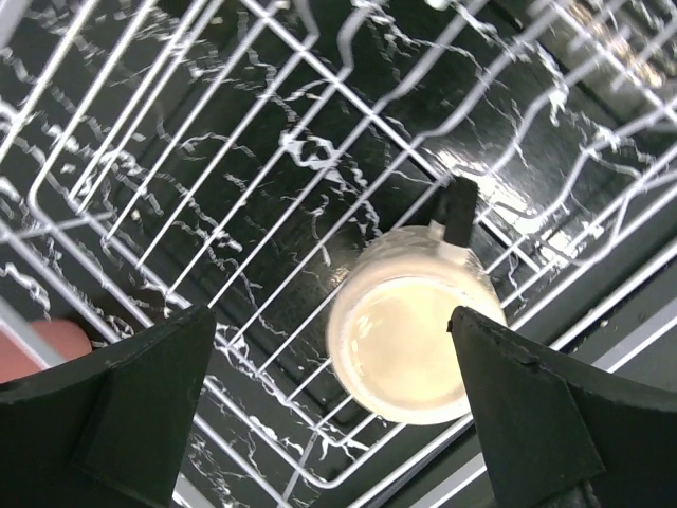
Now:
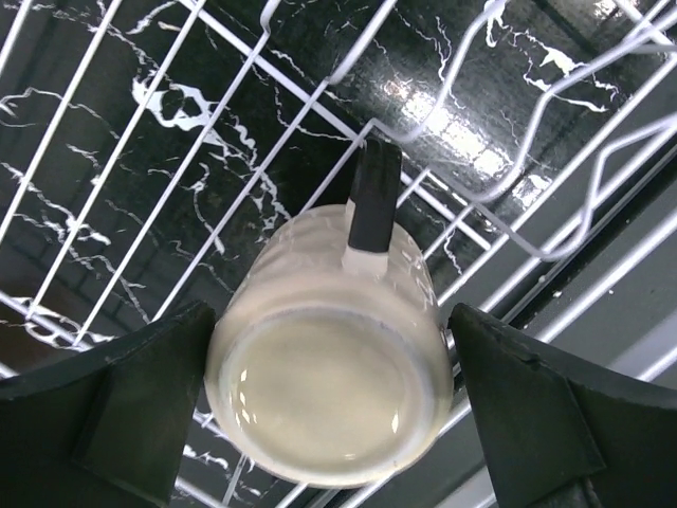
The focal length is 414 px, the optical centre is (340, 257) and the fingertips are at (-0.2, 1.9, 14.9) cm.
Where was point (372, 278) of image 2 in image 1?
[458, 264]
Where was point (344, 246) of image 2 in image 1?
[437, 243]
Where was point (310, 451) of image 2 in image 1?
[404, 390]
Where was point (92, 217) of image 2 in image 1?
[232, 229]
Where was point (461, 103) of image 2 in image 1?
[529, 163]
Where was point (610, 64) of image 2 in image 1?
[637, 132]
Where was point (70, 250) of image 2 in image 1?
[209, 252]
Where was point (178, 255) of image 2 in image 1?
[293, 264]
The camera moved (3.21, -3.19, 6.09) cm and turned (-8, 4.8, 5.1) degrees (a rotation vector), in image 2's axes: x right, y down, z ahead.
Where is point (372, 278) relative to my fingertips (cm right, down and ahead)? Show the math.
Same point in image 1: (458, 264)
Lens distortion: small
Without the rotation = (458, 264) rotated by (8, -4.8, -5.1) degrees = (420, 198)
Disparity in y = 198 - 278 = -80 px
Pixels from centre = 198 - 257 = -59 px
Depth = (focal length · move down - pixels from centre · move ahead) / disparity = (414 · (-3.19) - (-59) · 6.09) / (-80) = (-1320.66 - (-359.31)) / (-80) = -961.35 / (-80) = 12.0 cm
Right of the camera = (x - centre x) · depth / focal length = (372 - 340) · 12.0 / 414 = 0.9 cm
Down from the camera = (y - centre y) · depth / focal length = (278 - 257) · 12.0 / 414 = 0.6 cm
Offset = (right, down, depth) - fingertips = (0.9, 0.6, 12.0) - (-0.2, 1.9, 14.9) = (1.1, -1.3, -2.9) cm
Is that point where the fingertips would close? no
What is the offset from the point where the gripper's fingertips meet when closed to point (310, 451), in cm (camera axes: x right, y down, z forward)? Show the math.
Same point in image 1: (404, 390)
Lens distortion: small
Without the rotation = (404, 390) rotated by (8, -4.8, -5.1) degrees = (376, 323)
Disparity in y = 323 - 451 = -128 px
Pixels from centre = 323 - 257 = 66 px
Depth = (focal length · move down - pixels from centre · move ahead) / disparity = (414 · (-3.19) - 66 · 6.09) / (-128) = (-1320.66 - 401.94) / (-128) = -1722.6 / (-128) = 13.5 cm
Right of the camera = (x - centre x) · depth / focal length = (310 - 340) · 13.5 / 414 = -1.0 cm
Down from the camera = (y - centre y) · depth / focal length = (451 - 257) · 13.5 / 414 = 6.3 cm
Offset = (right, down, depth) - fingertips = (-1.0, 6.3, 13.5) - (-0.2, 1.9, 14.9) = (-0.8, 4.4, -1.4) cm
Is that point where the fingertips would close? maybe
